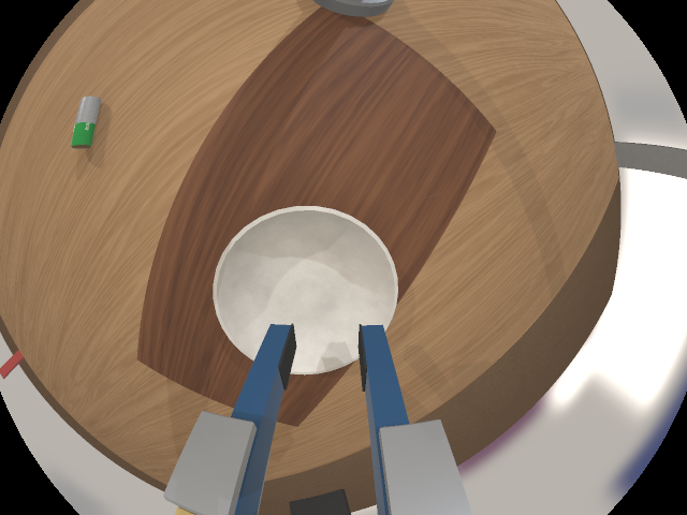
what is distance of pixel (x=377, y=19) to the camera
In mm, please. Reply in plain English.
The estimated depth of pixel (x=377, y=19) from the camera is 136 mm.
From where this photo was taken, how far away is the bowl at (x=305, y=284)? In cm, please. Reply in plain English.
The distance from the camera to the bowl at (x=305, y=284) is 19.2 cm.
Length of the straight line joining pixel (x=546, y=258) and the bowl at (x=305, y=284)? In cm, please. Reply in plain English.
The Euclidean distance from pixel (x=546, y=258) to the bowl at (x=305, y=284) measures 37.0 cm.
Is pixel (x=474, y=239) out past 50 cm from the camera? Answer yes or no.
No
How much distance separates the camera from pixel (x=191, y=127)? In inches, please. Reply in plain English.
In camera coordinates, pixel (x=191, y=127) has a depth of 5.4 in.
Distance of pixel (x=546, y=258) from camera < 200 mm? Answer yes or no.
No
